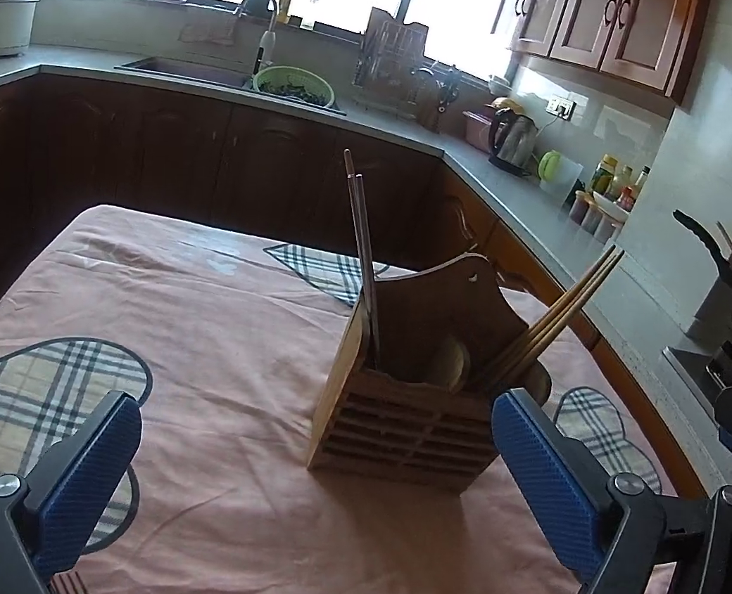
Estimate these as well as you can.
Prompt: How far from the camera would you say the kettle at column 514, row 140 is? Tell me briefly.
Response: 147 centimetres.

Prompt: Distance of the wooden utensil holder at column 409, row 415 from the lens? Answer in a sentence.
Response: It's 29 centimetres away.

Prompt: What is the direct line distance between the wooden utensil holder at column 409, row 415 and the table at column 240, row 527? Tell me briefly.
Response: Somewhere around 14 centimetres.

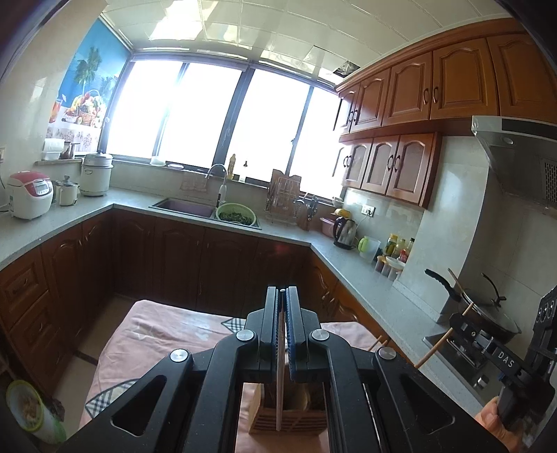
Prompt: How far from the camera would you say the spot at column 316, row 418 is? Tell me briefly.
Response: 26 centimetres.

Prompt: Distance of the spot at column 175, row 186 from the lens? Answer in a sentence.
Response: It's 167 centimetres away.

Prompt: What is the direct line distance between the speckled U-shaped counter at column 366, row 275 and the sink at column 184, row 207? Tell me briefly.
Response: Somewhere around 140 centimetres.

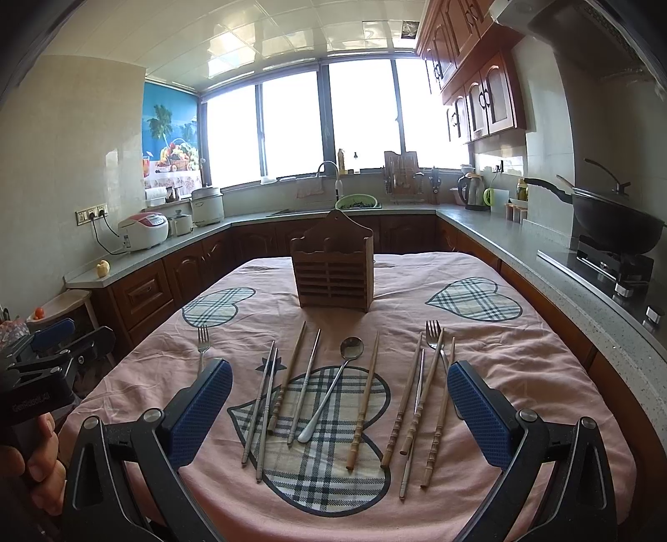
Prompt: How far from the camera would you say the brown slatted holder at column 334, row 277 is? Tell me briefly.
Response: 47 centimetres.

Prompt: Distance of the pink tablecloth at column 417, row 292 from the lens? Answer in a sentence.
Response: It's 53 centimetres away.

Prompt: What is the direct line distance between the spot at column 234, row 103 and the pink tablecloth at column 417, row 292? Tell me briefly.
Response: Somewhere around 269 centimetres.

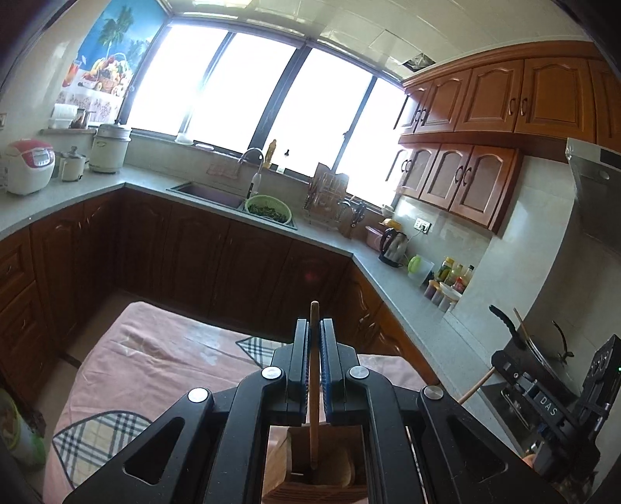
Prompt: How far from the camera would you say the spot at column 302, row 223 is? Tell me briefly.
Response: 152 centimetres.

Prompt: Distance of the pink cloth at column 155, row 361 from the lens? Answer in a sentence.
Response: It's 32 centimetres away.

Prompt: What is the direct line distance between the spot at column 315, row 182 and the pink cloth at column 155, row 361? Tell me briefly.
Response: Somewhere around 148 centimetres.

